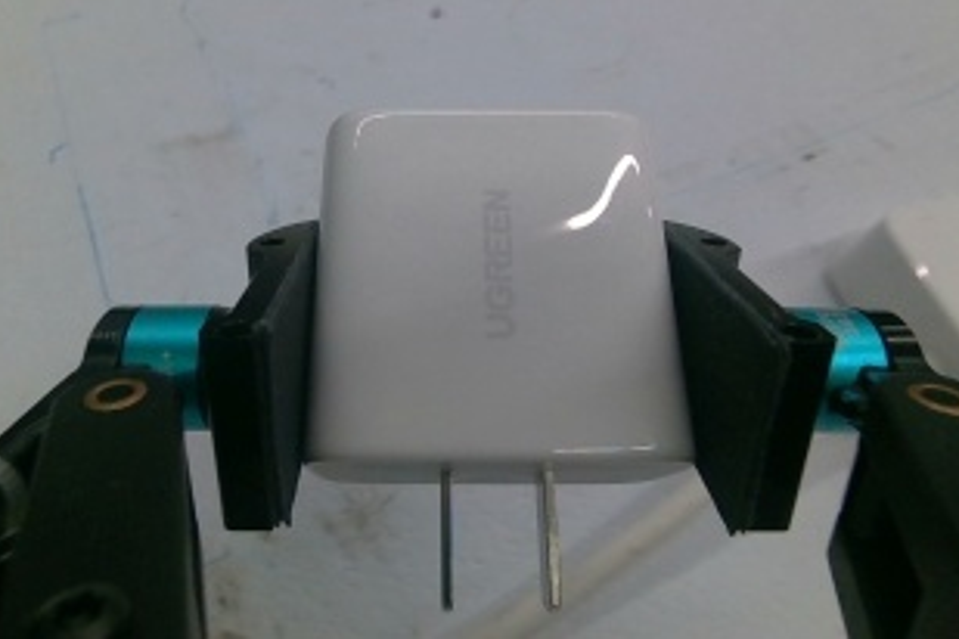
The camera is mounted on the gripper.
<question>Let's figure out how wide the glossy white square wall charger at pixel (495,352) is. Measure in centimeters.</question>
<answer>5.0 centimeters or so.</answer>
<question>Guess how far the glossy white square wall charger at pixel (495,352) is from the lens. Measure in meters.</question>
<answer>Looks like 0.092 meters.</answer>
